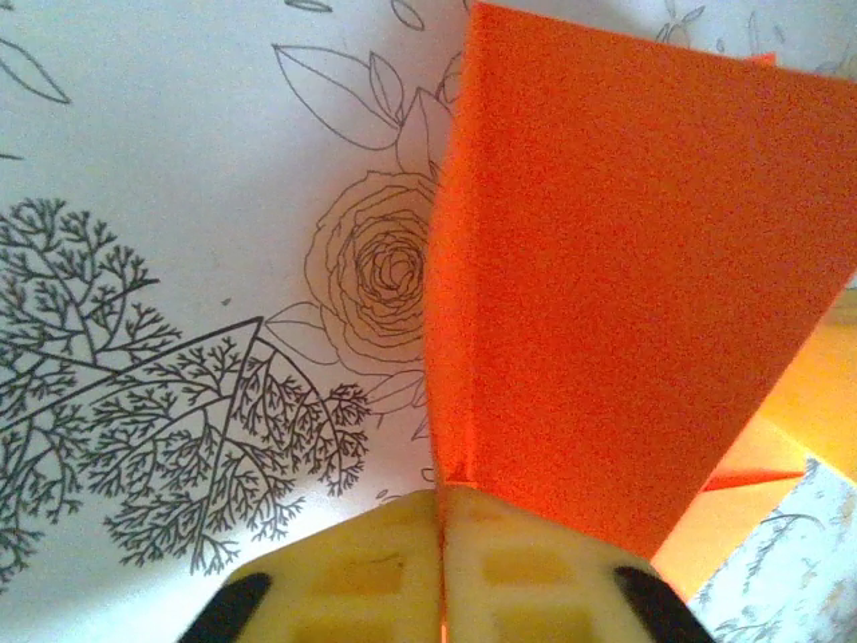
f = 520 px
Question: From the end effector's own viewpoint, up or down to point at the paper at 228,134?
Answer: up

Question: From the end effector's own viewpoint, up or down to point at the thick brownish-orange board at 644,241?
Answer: up

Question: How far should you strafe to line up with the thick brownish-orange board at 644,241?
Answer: right by 3.4 cm

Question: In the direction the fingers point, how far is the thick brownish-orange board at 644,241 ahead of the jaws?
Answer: ~1.6 cm

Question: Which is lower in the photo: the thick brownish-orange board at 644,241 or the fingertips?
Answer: the fingertips

